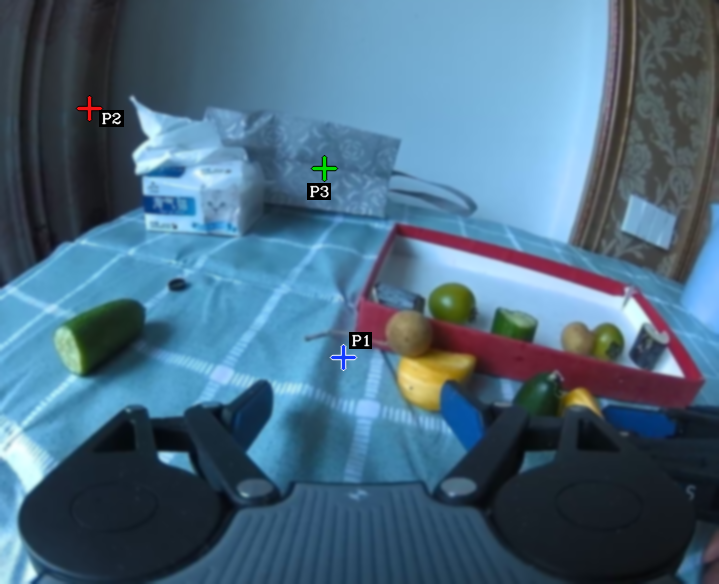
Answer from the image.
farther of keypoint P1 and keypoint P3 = Keypoint P3.
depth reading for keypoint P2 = 62.9 centimetres.
